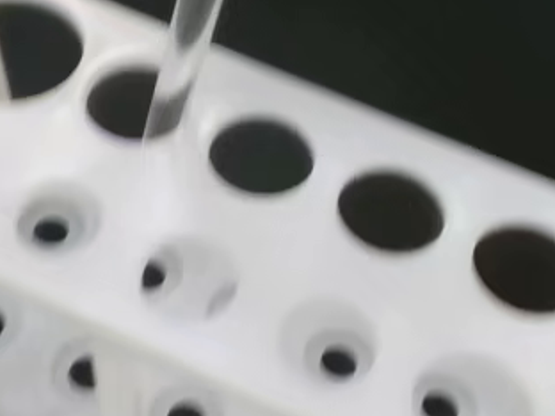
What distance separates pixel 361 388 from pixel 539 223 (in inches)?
2.19

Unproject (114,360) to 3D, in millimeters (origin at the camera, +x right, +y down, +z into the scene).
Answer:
(-33, 31, 220)

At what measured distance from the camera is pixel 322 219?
225 millimetres

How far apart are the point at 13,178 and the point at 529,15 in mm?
205

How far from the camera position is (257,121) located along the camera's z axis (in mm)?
242

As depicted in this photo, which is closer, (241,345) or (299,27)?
(241,345)

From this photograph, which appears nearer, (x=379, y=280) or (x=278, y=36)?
(x=379, y=280)

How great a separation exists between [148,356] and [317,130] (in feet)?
0.208

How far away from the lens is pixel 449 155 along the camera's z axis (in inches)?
9.47

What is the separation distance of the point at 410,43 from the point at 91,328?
180 millimetres

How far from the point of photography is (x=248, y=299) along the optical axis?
0.214 meters

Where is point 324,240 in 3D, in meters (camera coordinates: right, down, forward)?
(0.010, 0.007, 0.223)

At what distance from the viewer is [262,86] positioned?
24.2cm

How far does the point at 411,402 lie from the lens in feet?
0.679

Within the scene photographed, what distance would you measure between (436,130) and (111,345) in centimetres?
15.6

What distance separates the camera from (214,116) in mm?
235

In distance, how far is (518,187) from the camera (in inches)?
9.34

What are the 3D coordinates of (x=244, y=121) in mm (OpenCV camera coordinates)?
(-7, -19, 240)

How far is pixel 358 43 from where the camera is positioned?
35.1 centimetres

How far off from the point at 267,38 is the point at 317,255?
0.144m
